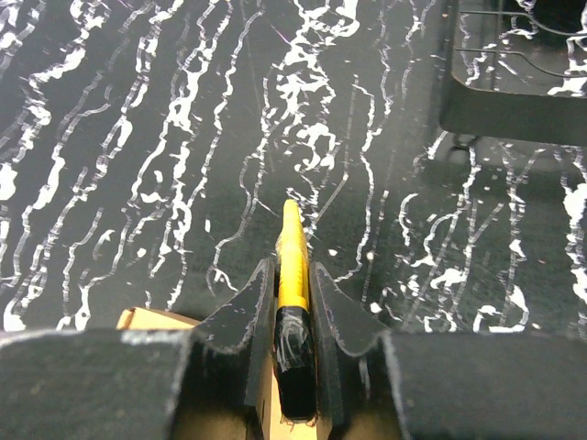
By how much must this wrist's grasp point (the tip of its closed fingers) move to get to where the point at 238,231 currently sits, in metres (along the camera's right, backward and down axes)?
(-0.044, -0.132, -0.013)

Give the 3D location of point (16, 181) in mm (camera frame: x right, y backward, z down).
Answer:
(-270, -342, -41)

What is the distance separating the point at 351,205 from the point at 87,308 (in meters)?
0.23

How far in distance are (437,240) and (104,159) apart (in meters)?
0.30

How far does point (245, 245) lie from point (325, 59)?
180mm

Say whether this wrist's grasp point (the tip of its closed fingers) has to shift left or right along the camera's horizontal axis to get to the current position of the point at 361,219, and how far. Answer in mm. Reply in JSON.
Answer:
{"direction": "right", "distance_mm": 50}

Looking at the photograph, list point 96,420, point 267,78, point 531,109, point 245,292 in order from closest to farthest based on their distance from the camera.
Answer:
point 96,420
point 245,292
point 531,109
point 267,78

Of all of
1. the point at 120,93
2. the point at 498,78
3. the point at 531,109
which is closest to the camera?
the point at 531,109

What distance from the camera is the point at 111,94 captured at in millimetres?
353

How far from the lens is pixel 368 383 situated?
0.135 ft

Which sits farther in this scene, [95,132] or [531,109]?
[95,132]

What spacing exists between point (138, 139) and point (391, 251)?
0.25 metres

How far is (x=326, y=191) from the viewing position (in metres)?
0.28

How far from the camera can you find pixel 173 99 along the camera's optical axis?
1.103 ft

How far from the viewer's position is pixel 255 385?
0.07m

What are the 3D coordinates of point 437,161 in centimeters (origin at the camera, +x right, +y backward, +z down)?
(10.6, -26.9, -4.7)

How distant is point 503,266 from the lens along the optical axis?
9.37 inches

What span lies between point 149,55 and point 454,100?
298mm

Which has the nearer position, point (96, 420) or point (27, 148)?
point (96, 420)

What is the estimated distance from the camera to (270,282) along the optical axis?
0.12 m

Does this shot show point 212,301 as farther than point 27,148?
No

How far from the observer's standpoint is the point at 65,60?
38.2cm

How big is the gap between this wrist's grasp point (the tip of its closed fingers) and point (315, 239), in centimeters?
12.0

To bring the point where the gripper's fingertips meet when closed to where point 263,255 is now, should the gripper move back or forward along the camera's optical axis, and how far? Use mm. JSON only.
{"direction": "forward", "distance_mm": 123}

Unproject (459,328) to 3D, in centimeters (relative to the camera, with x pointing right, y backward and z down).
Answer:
(10.5, -23.1, 6.8)

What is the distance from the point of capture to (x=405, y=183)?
268 millimetres

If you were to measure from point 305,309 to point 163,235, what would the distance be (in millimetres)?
215
